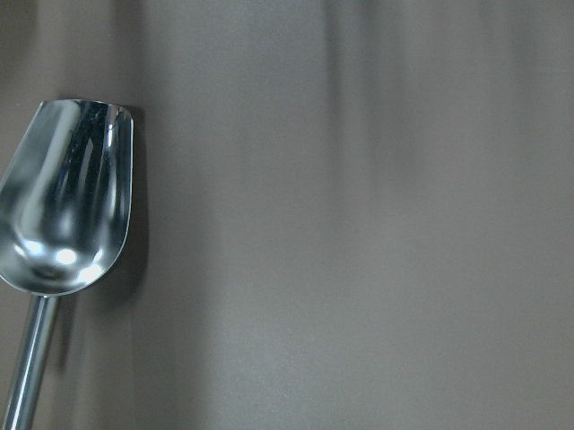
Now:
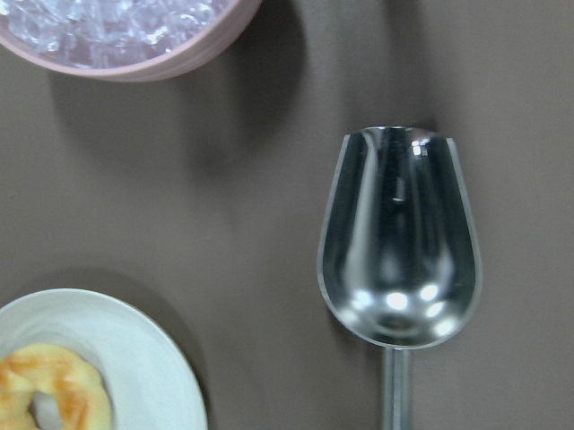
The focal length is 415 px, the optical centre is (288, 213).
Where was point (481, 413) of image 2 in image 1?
[150, 366]
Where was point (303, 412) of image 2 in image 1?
out of view
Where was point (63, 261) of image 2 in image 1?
out of view
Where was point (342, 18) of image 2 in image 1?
out of view
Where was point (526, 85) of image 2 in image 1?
[220, 82]
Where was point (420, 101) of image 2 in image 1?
[128, 83]
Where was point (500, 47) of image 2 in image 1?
[203, 46]
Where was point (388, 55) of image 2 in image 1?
[105, 37]
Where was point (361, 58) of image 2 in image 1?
[81, 35]
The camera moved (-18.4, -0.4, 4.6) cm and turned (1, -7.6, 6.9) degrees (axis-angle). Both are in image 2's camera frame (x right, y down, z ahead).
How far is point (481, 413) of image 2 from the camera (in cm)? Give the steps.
Match in image 1: (150, 366)
Lens distortion: small
Without the rotation = (150, 366) rotated by (-1, 7.6, -6.9) degrees = (227, 381)
Shift in x = 227 - 481 = -254 px
Pixels from centre = 227 - 288 = -61 px
Depth = (focal length * move right - pixels from centre * move ahead) / shift = (415 * (-18.4) - (-61) * 4.6) / (-254) = (-7636 - (-280.6)) / (-254) = -7355.4 / (-254) = 29.0 cm
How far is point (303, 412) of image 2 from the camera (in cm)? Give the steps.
Match in image 1: out of view, so can't triangulate
Estimated depth: about 30.5 cm
